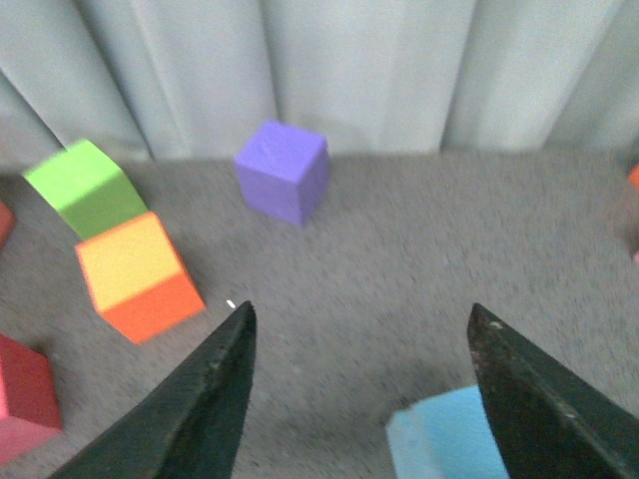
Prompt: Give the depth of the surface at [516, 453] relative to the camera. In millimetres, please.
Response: Around 78 mm.

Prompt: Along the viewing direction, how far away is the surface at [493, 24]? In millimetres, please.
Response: The surface at [493, 24] sits about 324 mm away.

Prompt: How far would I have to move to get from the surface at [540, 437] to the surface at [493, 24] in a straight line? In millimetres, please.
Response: I'd say 348 mm.

